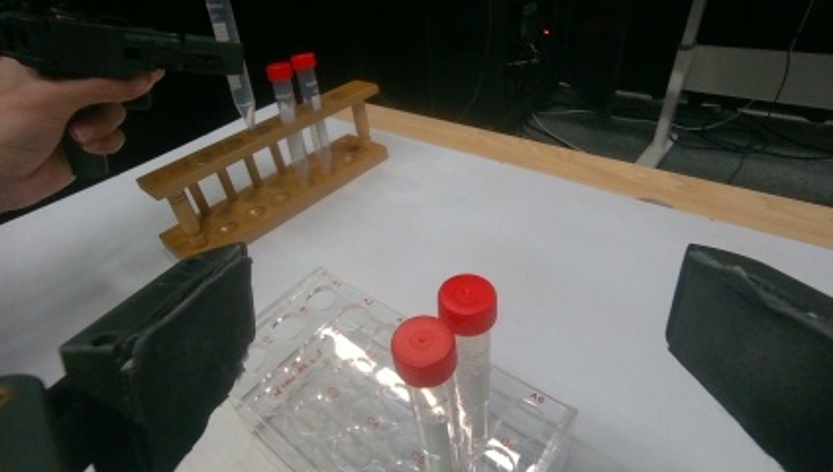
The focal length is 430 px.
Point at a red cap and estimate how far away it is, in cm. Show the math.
Pixel: (423, 349)
Edge pixels: (419, 315), (427, 385)
Apparent span = sqrt((427 - 419)^2 + (385 - 315)^2) = 70 px
Physical span ≈ 2.2 cm
Distance = focal length * physical span / apparent span = 430 * 2.2 / 70 = 13.5 cm
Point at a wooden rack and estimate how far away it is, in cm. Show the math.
Pixel: (234, 221)
Edge pixels: (253, 129), (292, 215)
Apparent span = sqrt((292 - 253)^2 + (215 - 129)^2) = 94 px
Physical span ≈ 8.7 cm
Distance = focal length * physical span / apparent span = 430 * 8.7 / 94 = 39.8 cm
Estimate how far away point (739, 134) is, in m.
1.658
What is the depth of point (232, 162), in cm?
35.3
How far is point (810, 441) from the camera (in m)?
0.062
